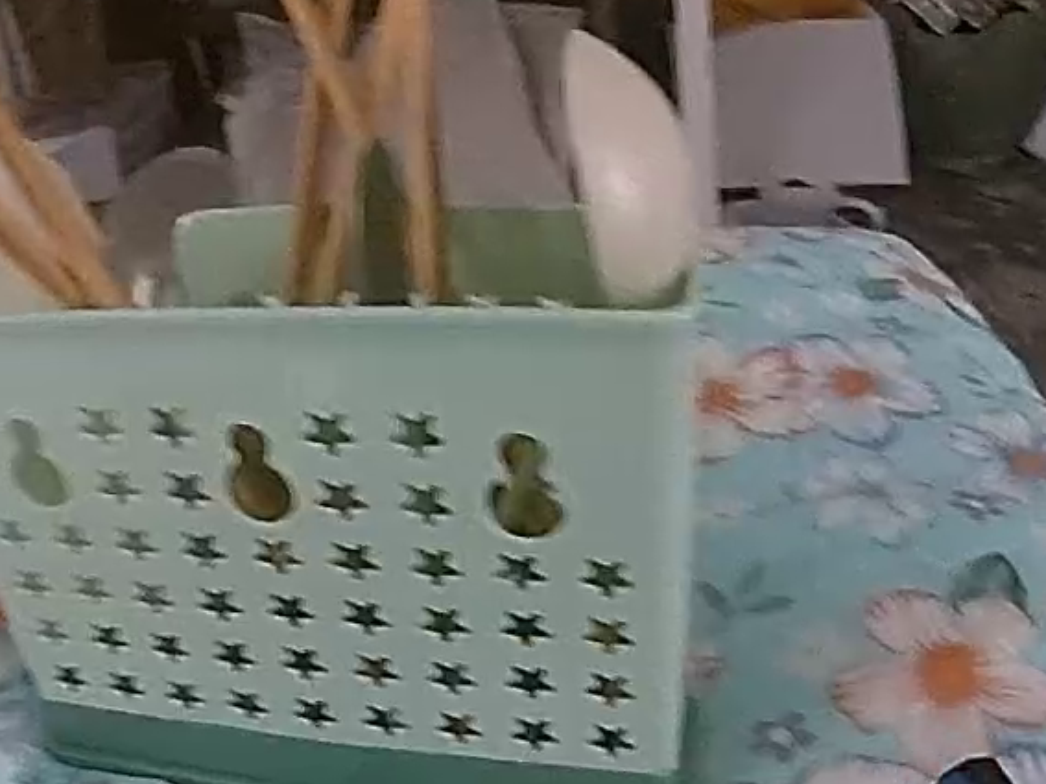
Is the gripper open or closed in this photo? It cannot be determined; no gripper is clearly visible
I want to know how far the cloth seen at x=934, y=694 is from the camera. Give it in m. 0.282
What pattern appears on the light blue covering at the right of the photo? A floral pattern
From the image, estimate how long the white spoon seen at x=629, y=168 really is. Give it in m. 0.050
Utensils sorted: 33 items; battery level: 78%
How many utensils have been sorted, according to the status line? 33 items
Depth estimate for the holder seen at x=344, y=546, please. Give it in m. 0.247
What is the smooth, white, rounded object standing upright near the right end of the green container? A white spoon
